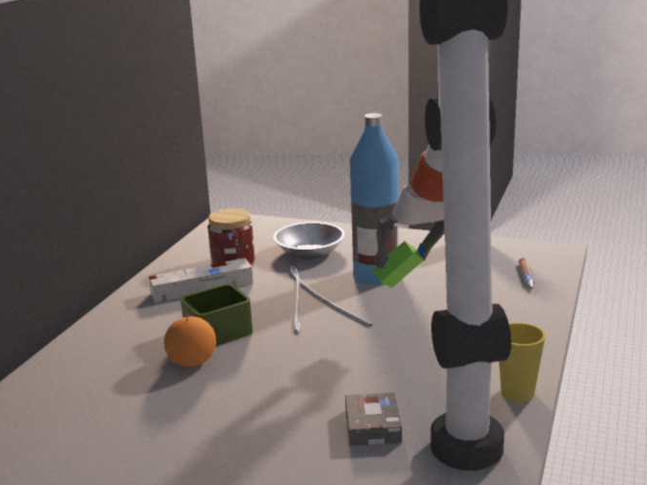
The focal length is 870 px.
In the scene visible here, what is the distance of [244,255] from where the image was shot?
1.701m

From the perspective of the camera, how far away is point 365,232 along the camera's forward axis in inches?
62.60

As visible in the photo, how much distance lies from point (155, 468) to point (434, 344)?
0.400 meters

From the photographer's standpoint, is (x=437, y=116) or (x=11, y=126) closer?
(x=437, y=116)

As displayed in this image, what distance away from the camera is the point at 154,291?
5.189 feet

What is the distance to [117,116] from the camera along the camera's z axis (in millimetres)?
1637

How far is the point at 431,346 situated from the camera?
1.405 m

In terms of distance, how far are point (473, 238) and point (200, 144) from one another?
106.6 centimetres

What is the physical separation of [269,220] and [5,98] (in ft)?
2.428

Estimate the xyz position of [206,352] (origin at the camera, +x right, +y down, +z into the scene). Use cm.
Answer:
(-18.2, 17.1, 134.9)

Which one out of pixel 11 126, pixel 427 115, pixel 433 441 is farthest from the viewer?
pixel 11 126

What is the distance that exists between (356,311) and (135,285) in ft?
1.450

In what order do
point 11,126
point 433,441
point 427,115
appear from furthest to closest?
point 11,126, point 427,115, point 433,441

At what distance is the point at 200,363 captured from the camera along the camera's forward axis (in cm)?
135.5

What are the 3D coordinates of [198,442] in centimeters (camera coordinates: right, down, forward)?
(-17.2, 27.4, 118.7)

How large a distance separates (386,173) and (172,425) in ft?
1.954

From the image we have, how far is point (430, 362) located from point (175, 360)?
0.399 meters

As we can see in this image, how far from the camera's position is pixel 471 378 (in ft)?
3.528

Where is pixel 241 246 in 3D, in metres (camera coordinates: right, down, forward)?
(-0.159, 0.008, 1.690)

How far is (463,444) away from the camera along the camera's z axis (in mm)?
1104

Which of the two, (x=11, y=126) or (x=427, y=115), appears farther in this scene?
(x=11, y=126)

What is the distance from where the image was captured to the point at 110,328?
1506 millimetres
